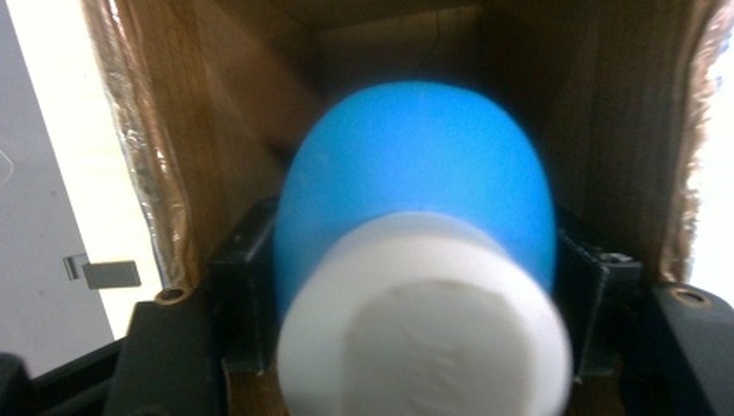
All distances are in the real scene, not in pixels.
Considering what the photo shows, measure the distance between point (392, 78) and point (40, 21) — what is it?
0.236 m

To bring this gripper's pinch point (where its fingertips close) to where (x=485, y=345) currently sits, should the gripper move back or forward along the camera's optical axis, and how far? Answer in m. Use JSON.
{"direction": "back", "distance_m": 0.060}

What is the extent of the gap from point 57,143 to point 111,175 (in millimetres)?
44

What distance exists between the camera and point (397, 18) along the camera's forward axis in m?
0.208

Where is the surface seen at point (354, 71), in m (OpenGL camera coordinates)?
(-0.008, 0.079, -0.216)

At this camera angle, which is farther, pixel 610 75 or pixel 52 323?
pixel 52 323

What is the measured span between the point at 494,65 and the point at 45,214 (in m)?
1.221

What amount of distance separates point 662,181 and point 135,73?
101 millimetres

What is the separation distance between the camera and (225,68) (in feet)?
0.336

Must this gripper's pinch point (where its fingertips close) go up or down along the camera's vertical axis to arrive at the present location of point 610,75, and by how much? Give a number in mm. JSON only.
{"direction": "up", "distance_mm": 39}

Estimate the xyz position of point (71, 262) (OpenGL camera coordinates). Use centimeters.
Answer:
(-25.3, -4.6, -31.9)

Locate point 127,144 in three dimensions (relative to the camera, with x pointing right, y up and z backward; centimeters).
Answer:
(-4.1, 1.1, -6.4)

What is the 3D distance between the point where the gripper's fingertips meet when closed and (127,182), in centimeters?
24.2

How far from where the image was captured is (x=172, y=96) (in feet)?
0.223

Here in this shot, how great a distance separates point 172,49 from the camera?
0.257 ft

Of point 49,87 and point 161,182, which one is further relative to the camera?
point 49,87

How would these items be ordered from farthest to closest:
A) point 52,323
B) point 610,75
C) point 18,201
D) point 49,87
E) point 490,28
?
point 52,323 → point 18,201 → point 49,87 → point 490,28 → point 610,75

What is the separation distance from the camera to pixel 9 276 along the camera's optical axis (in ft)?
3.462

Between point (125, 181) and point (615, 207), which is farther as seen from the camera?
point (125, 181)

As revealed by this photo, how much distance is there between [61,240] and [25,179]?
0.177 meters

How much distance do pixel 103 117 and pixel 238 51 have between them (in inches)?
8.19

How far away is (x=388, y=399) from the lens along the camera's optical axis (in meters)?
0.055

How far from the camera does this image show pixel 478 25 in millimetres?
203

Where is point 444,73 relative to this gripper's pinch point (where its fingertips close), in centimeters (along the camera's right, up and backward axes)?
(3.4, 8.4, -9.9)

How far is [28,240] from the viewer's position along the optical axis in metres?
1.018

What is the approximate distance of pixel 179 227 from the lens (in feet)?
0.220

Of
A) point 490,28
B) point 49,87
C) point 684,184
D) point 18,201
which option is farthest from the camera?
point 18,201
